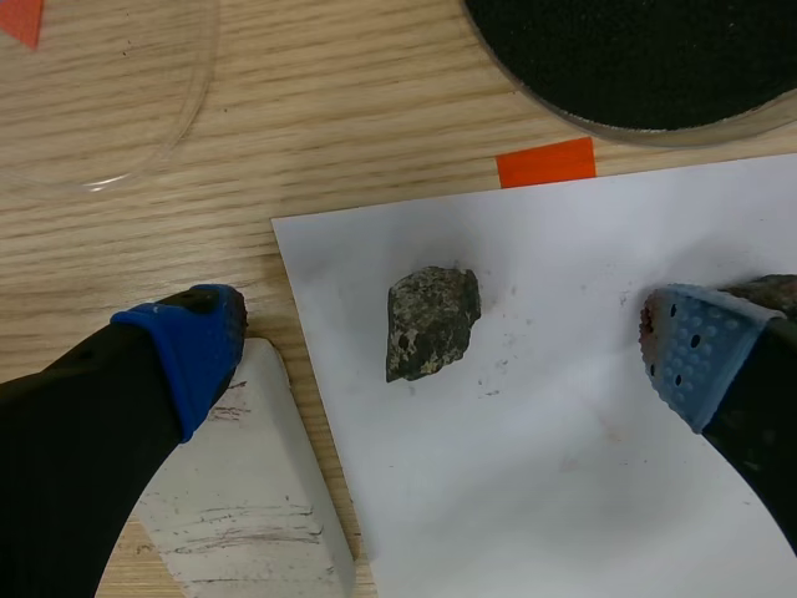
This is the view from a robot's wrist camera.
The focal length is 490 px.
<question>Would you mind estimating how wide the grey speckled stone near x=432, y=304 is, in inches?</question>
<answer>0.7 in</answer>
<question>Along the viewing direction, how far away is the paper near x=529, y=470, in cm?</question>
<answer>14.6 cm</answer>
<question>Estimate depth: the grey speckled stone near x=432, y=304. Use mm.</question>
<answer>107 mm</answer>
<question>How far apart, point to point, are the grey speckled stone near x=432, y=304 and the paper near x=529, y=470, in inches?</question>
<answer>2.8 in</answer>
